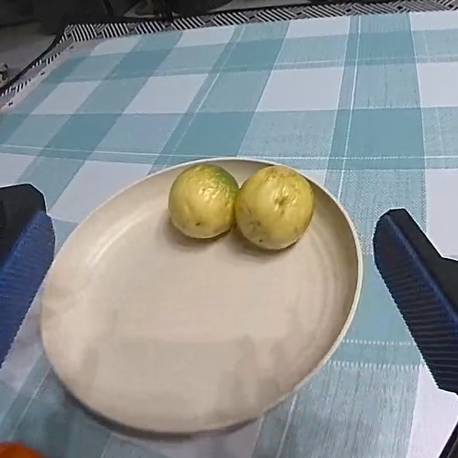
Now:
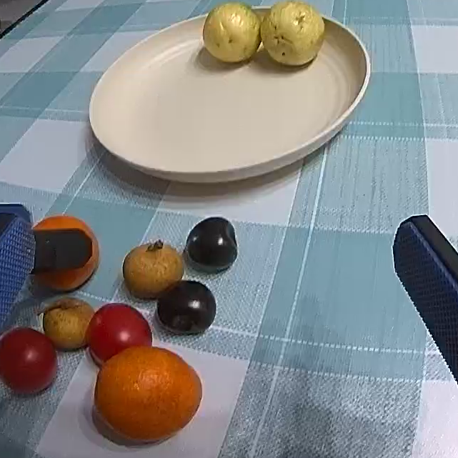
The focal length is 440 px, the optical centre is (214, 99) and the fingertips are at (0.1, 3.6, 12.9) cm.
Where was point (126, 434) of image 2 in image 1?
out of view
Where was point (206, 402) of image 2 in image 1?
out of view
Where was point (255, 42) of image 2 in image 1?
[229, 221]
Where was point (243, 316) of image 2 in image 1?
out of view
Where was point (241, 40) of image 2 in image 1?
[211, 223]
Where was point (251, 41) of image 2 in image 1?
[224, 221]
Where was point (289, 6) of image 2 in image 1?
[269, 180]
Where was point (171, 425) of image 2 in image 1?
out of view
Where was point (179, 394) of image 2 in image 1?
out of view
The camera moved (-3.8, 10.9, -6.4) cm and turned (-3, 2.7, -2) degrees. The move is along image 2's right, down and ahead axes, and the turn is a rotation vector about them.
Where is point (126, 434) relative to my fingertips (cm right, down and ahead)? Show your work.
In image 1: out of view, so can't triangulate
Depth by eye ~ 13.1 cm
Right of the camera ~ -3.4 cm
Down from the camera ~ 13.0 cm
From the fingertips = (right, down, depth) - fingertips = (-3.4, 13.0, 13.1) - (0.1, 3.6, 12.9) = (-3.5, 9.4, 0.2) cm
Would closing now pinch that exact spot? no
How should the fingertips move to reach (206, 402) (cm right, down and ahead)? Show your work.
In image 1: out of view, so can't triangulate
Depth by eye ~ 15.7 cm
Right of the camera ~ -0.4 cm
Down from the camera ~ 13.1 cm
From the fingertips = (right, down, depth) - fingertips = (-0.4, 13.1, 15.7) - (0.1, 3.6, 12.9) = (-0.5, 9.5, 2.8) cm
Would closing now pinch that exact spot? no
